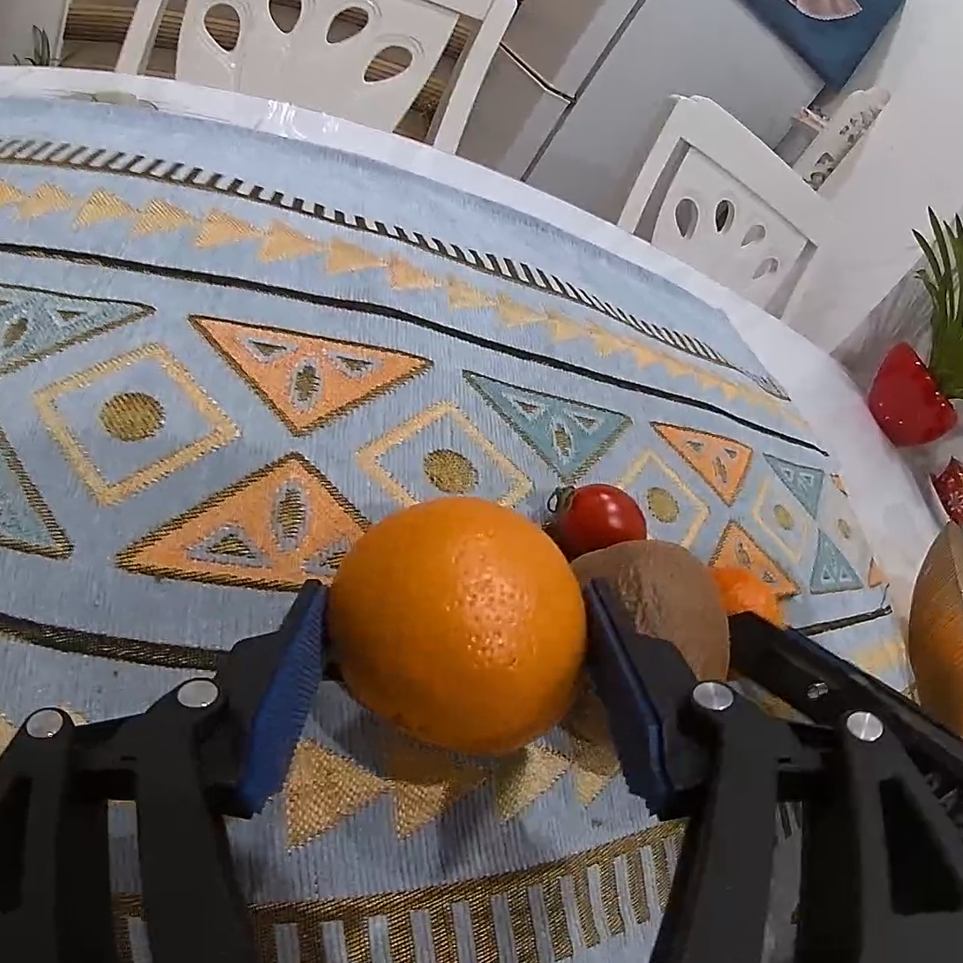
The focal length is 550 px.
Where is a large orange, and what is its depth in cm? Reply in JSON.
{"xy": [454, 605], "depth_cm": 9.4}
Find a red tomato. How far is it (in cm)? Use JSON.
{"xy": [596, 516], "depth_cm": 17.0}
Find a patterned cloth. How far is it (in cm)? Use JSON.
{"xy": [86, 377], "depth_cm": 13.3}
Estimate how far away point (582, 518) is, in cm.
17.0
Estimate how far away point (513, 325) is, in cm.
23.9
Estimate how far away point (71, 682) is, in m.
0.09
